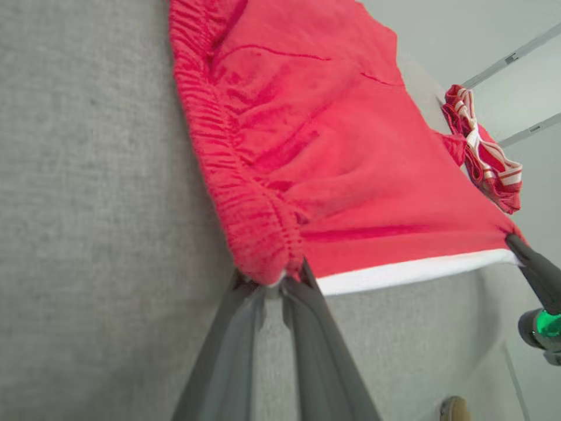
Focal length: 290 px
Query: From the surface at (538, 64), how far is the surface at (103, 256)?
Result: 1.488 metres
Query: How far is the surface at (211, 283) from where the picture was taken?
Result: 0.108 metres
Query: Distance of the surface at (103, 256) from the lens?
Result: 0.087 metres
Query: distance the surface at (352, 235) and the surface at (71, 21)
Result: 0.153 metres
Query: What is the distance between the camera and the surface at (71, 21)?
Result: 0.103 metres
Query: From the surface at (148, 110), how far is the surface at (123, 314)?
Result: 0.075 metres
